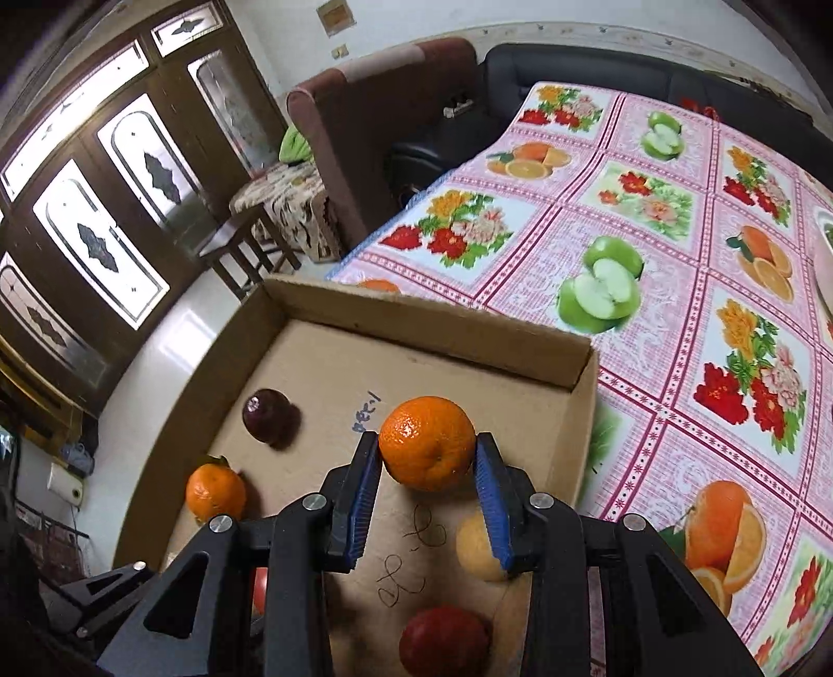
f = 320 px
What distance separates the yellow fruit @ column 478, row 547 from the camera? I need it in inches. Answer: 4 in.
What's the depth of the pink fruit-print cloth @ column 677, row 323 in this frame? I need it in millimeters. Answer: 145 mm.
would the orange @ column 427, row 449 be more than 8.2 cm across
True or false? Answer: False.
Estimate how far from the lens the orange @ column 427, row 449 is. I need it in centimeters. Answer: 11 cm.
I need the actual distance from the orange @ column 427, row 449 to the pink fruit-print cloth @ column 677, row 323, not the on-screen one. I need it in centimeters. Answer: 16 cm.
